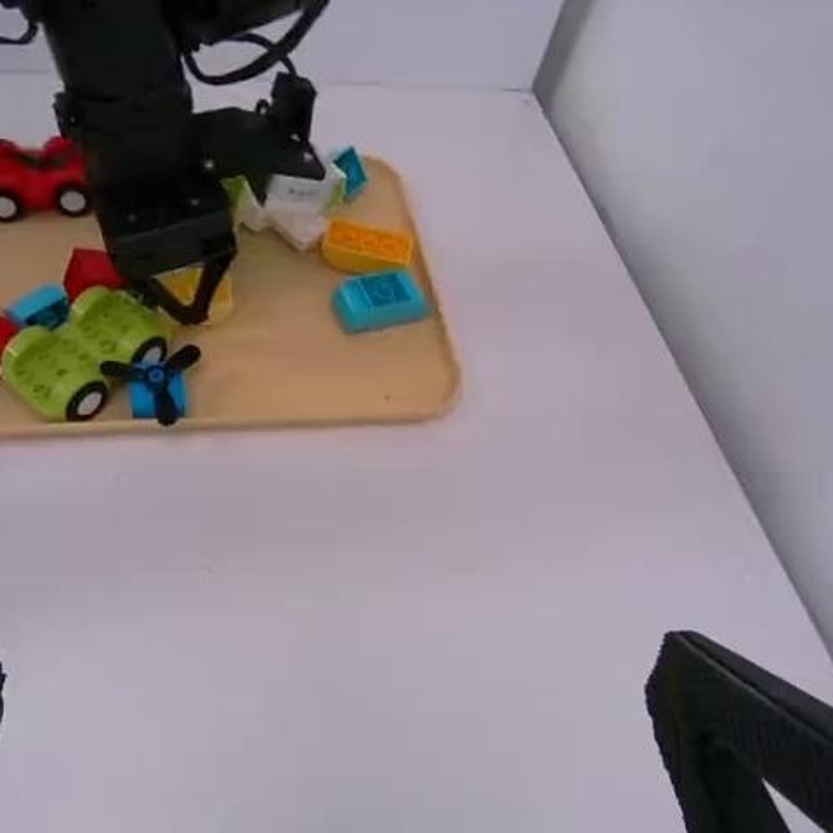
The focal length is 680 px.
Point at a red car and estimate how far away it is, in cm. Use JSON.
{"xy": [30, 177], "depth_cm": 48.5}
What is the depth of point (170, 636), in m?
0.348
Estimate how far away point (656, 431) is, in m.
0.467
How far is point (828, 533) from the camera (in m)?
0.417
